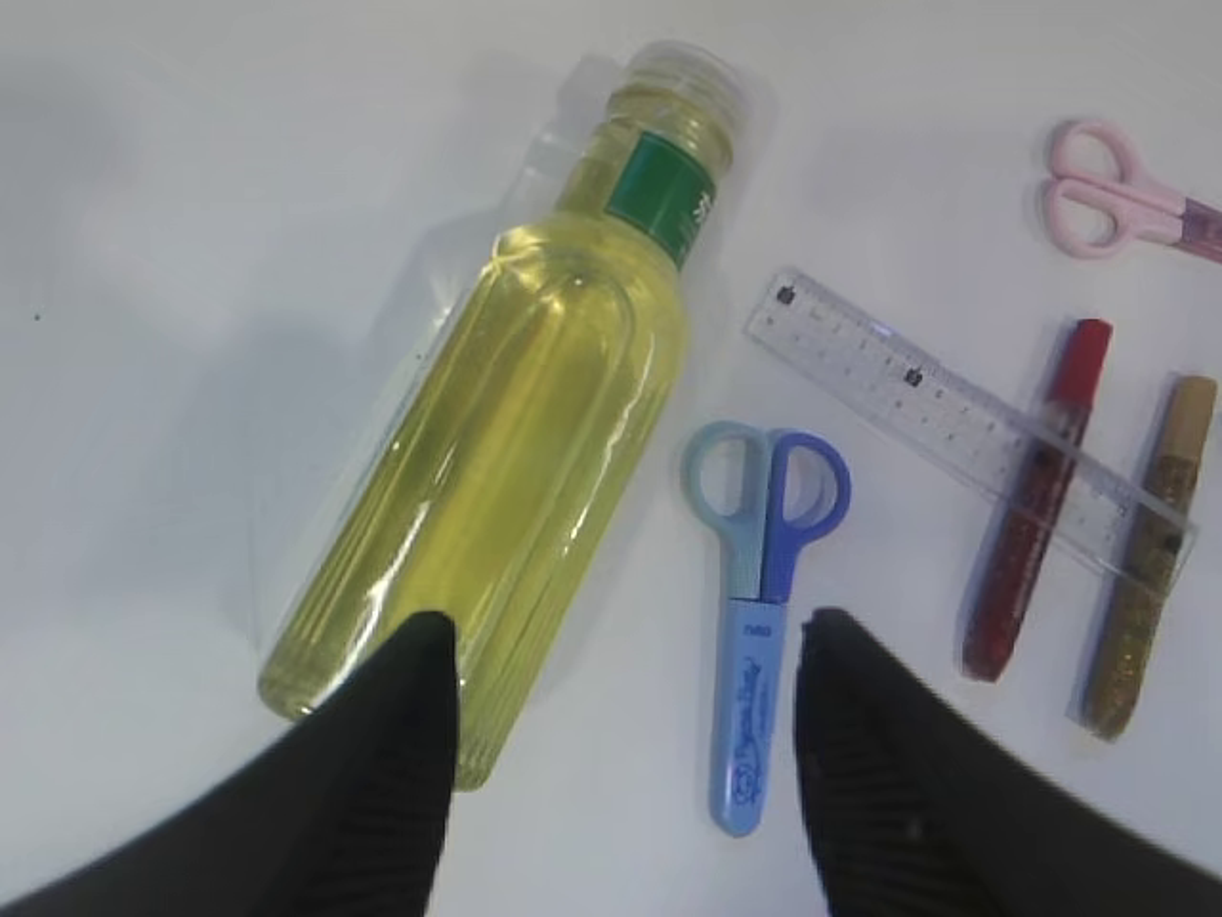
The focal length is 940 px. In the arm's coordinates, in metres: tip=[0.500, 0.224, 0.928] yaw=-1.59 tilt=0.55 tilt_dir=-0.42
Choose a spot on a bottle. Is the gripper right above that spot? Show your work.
Bottle: at (485, 501)
Spot straight below the gripper: (516, 619)
Offset right in the image ≈ -0.009 m
Offset up in the image ≈ 0.028 m
Image right, in the arm's axes = (cos(yaw), sin(yaw)) = (cos(-1.59), sin(-1.59)) = (-0.019, -1.000)
Image up, in the arm's axes = (-sin(yaw), cos(yaw)) = (1.000, -0.019)
Move = offset right × image right + offset up × image up = -0.009 × (-0.019, -1.000) + 0.028 × (1.000, -0.019) = (0.028, 0.008) m
New position = tip + move = (0.500, 0.224) + (0.028, 0.008) = (0.528, 0.232) m
Length of the move = √(0.028² + 0.008²) = 0.029 m
Lined up (within 0.02 m)? 0.029 ≥ 0.02, so no
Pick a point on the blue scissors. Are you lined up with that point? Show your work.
Blue scissors: at (760, 543)
Spot straight below the gripper: (516, 619)
Offset right in the image ≈ 0.082 m
Offset up in the image ≈ 0.020 m
Image right, in the arm's axes = (cos(yaw), sin(yaw)) = (cos(-1.59), sin(-1.59)) = (-0.019, -1.000)
Image up, in the arm's axes = (-sin(yaw), cos(yaw)) = (1.000, -0.019)
Move = offset right × image right + offset up × image up = 0.082 × (-0.019, -1.000) + 0.020 × (1.000, -0.019) = (0.018, -0.082) m
New position = tip + move = (0.500, 0.224) + (0.018, -0.082) = (0.518, 0.142) m
Length of the move = √(0.018² + (-0.082)²) = 0.084 m
Lined up (within 0.02 m)? 0.084 ≥ 0.02, so no
